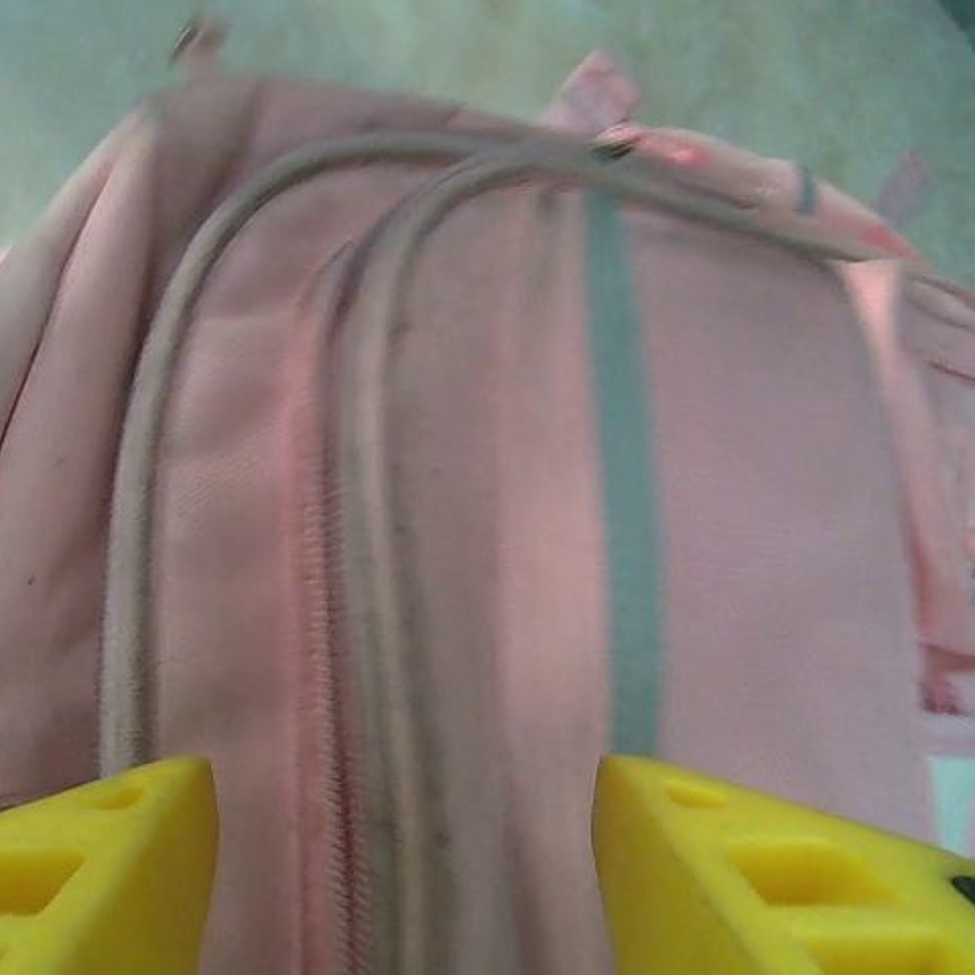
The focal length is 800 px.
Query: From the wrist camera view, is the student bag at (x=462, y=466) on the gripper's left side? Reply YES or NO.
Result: NO
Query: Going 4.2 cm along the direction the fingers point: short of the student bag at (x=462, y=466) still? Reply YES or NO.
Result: YES
